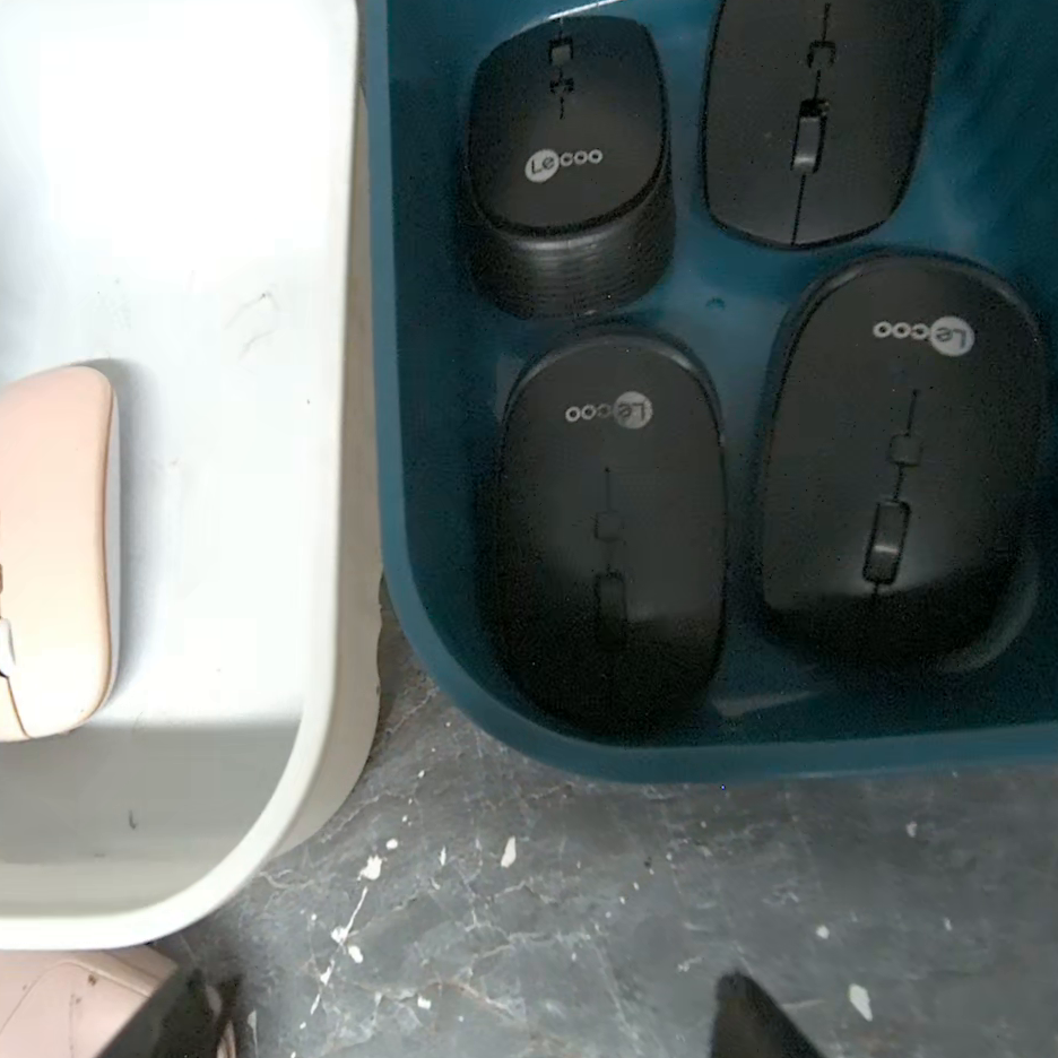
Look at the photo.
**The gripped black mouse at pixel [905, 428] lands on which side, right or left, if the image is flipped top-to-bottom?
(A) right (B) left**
A

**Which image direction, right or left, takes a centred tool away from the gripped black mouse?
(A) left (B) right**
A

